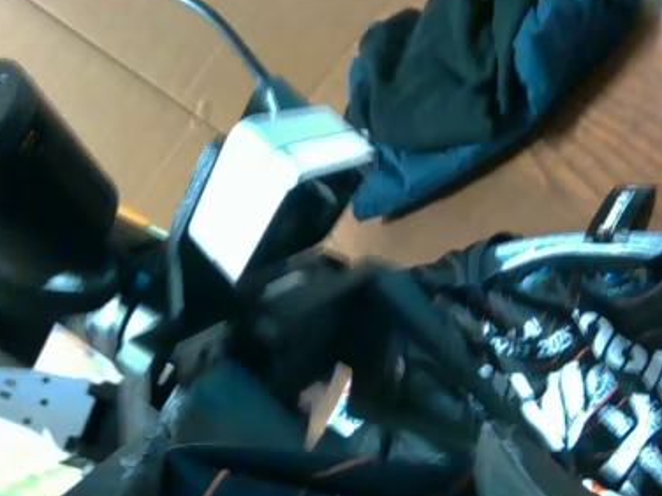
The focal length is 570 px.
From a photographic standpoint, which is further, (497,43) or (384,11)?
(384,11)

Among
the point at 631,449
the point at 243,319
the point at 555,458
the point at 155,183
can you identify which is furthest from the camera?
the point at 155,183

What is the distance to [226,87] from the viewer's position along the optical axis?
942mm

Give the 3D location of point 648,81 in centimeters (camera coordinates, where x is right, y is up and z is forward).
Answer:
(23.8, 12.5, 43.3)

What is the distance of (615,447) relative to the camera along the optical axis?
304 mm

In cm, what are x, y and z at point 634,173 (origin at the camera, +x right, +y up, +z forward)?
(21.0, 5.2, 40.0)

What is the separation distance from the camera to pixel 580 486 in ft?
0.231

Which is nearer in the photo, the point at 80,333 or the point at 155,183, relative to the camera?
the point at 80,333

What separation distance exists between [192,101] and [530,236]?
674mm

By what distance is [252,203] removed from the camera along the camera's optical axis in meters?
0.156

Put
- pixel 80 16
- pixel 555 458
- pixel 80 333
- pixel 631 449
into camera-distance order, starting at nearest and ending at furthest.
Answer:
pixel 80 333, pixel 631 449, pixel 555 458, pixel 80 16

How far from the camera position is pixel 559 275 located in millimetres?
389

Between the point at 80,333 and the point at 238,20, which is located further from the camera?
the point at 238,20

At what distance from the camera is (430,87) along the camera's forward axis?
19.80 inches

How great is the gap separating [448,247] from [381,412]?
301 mm

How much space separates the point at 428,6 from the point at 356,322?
433 mm

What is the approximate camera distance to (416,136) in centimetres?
50.5

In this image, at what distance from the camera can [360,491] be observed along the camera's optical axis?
96mm

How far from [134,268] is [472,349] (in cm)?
27.6

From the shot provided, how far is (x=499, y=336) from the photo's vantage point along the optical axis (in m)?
0.406

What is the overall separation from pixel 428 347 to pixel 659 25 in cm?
39.5

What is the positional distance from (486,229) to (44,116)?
1.223 feet

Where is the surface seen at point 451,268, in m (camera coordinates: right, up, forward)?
(0.096, -0.017, 0.461)
